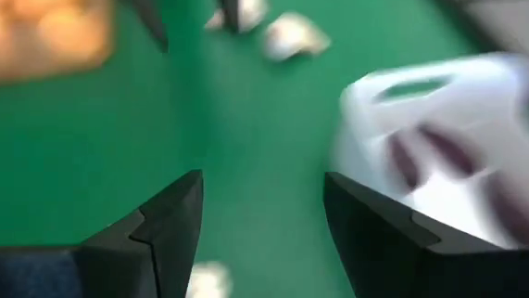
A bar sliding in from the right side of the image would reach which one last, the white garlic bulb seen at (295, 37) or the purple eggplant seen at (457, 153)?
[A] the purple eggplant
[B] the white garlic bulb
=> B
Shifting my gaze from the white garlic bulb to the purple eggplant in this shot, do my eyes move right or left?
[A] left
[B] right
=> B
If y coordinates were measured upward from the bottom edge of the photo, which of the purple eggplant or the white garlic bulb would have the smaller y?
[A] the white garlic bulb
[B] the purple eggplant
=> B
